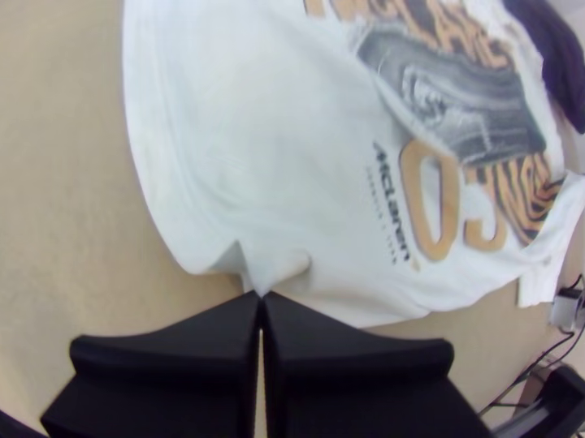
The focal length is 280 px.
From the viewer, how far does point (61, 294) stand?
13.7 cm

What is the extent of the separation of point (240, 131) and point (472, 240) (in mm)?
208

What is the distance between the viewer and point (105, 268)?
5.80 inches

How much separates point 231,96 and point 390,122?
0.390ft

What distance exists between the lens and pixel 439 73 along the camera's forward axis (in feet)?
0.757

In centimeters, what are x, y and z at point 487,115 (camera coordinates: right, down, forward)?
(23.2, -11.9, 25.2)

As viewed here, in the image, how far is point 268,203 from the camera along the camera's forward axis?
174 mm

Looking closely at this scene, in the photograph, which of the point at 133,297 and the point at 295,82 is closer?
the point at 133,297

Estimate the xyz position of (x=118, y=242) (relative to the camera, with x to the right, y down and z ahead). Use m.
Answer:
(-0.108, 0.014, 0.151)

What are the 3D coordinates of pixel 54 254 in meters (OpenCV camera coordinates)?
(-0.158, 0.023, 0.136)

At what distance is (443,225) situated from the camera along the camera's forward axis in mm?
204

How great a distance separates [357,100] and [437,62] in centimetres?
13.4

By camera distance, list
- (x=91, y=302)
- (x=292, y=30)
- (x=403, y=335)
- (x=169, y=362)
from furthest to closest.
(x=403, y=335)
(x=292, y=30)
(x=91, y=302)
(x=169, y=362)

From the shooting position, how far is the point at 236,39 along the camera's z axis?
172mm

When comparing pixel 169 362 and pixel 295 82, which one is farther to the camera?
pixel 295 82

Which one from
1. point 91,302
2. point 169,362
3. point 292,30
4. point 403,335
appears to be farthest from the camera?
point 403,335

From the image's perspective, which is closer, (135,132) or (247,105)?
(135,132)

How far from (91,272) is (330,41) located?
0.248 meters

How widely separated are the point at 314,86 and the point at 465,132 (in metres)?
0.166

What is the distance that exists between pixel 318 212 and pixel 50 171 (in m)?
0.188

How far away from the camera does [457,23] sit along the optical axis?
0.845 ft

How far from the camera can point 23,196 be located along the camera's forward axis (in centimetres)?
12.8

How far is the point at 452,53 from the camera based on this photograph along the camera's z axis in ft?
0.799
